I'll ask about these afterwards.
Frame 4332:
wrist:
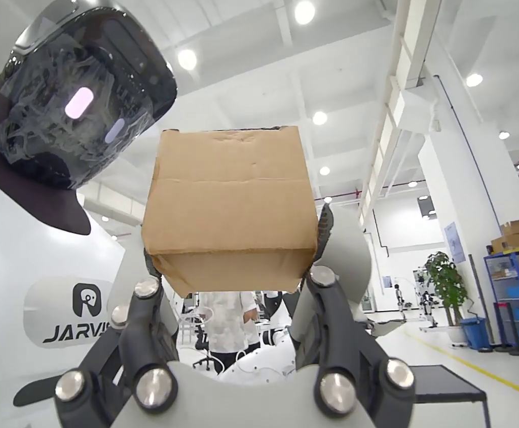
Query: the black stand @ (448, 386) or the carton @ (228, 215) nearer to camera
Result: the carton
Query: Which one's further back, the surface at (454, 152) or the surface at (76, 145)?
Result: the surface at (454, 152)
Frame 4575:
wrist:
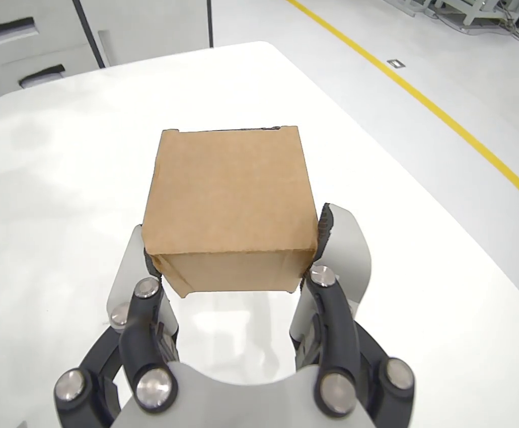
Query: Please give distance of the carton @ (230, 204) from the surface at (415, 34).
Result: 3.222 meters
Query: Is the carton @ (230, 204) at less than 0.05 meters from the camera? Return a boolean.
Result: false
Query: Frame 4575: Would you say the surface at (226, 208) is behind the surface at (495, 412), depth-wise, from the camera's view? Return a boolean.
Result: false
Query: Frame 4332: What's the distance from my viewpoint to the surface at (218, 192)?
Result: 0.108 meters
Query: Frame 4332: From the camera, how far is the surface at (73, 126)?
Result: 0.265 meters
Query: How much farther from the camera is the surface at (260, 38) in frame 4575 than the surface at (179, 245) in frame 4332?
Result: 1.962 meters
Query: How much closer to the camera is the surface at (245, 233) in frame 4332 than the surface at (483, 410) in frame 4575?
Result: 0.127 meters
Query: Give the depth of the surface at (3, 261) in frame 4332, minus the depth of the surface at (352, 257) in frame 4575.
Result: 0.083 meters
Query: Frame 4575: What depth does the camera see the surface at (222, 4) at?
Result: 2.400 meters
